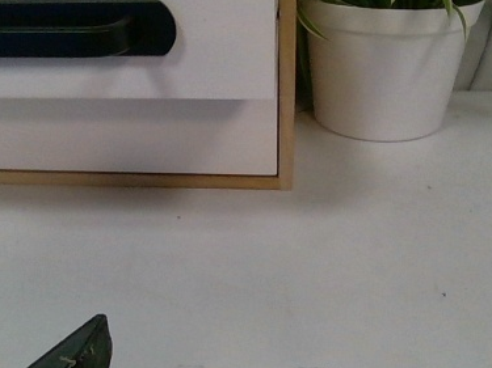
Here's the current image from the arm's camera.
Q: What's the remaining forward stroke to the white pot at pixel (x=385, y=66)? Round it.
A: The forward offset of the white pot from the gripper's fingertips along the approach axis is 16 inches.
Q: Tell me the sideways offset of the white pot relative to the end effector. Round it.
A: The off-center distance of the white pot from the gripper centerline is 4 inches right.
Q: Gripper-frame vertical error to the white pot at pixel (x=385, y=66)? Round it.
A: The gripper's vertical error to the white pot at pixel (x=385, y=66), expressed in its own frame, is 2 inches down.
